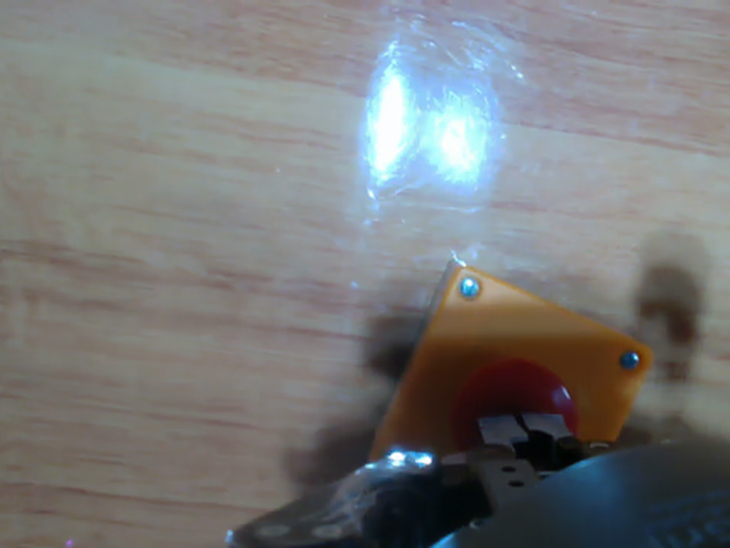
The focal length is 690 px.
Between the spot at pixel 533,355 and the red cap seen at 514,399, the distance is 3.7 centimeters.
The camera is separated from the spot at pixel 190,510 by 30.4 centimeters.
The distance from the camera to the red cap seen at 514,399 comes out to 19.2 centimeters.
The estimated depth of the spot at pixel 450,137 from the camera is 28.5 centimeters.
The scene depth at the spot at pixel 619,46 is 27.7 centimeters.
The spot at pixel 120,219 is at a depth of 29.7 centimeters.
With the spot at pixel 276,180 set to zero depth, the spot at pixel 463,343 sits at -6.4 centimeters.
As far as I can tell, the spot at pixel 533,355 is 22.5 centimeters from the camera.
